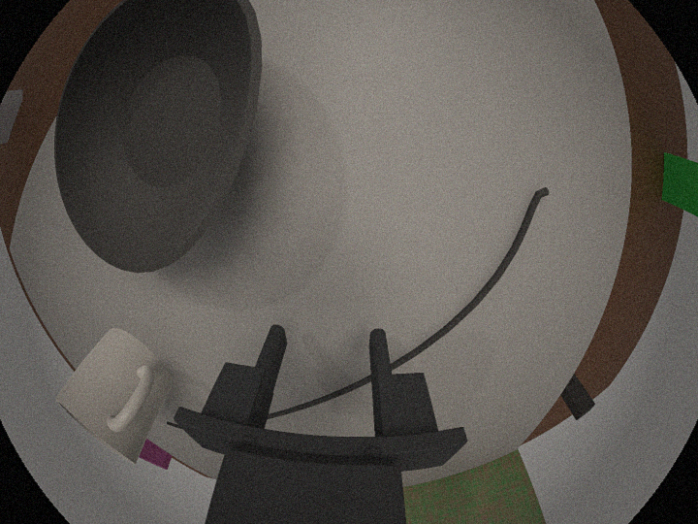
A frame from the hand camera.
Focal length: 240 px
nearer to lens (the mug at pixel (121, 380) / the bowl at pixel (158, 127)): the bowl
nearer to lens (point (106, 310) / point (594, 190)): point (594, 190)
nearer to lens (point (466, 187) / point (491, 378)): point (466, 187)
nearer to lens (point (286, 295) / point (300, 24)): point (300, 24)
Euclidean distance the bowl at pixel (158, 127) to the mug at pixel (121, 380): 174 mm
